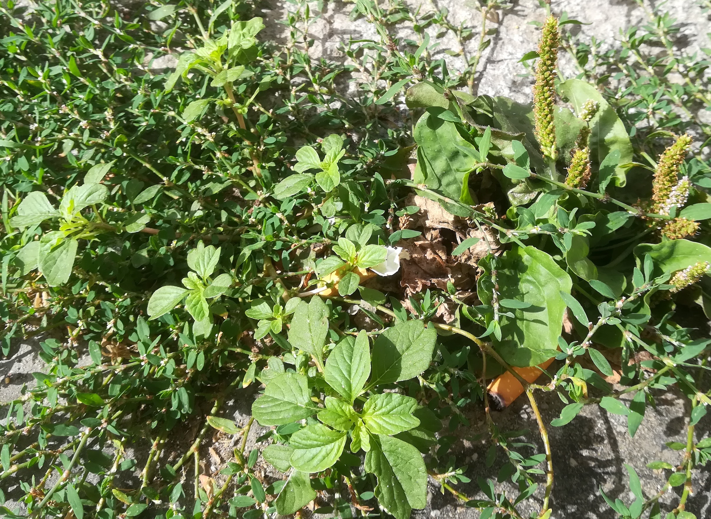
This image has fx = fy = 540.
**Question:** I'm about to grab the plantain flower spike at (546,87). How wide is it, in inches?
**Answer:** 0.2

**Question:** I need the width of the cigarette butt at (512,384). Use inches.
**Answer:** 0.3

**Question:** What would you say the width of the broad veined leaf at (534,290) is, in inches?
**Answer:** 1.0

